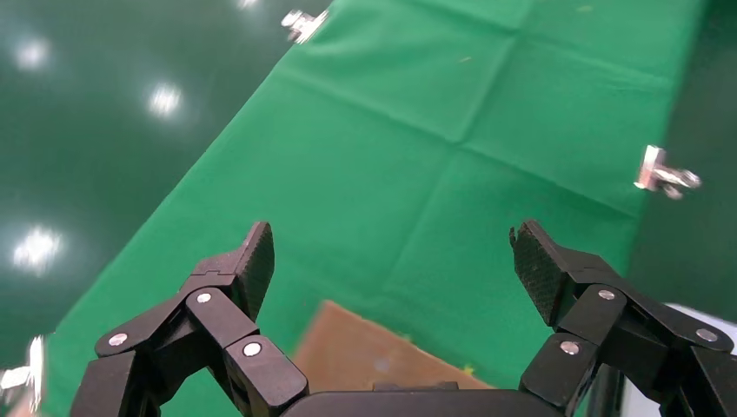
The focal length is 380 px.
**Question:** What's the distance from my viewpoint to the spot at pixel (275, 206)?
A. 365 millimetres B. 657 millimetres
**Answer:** A. 365 millimetres

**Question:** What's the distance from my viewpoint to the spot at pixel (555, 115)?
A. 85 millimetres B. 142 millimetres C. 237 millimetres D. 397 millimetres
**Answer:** D. 397 millimetres

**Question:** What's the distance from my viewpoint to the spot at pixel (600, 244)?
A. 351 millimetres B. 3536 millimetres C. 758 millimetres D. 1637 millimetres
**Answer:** A. 351 millimetres

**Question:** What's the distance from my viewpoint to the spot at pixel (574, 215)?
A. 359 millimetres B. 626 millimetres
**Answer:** A. 359 millimetres

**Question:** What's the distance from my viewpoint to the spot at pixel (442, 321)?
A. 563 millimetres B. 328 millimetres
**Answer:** B. 328 millimetres

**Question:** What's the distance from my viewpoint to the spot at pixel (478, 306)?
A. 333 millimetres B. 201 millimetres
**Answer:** A. 333 millimetres

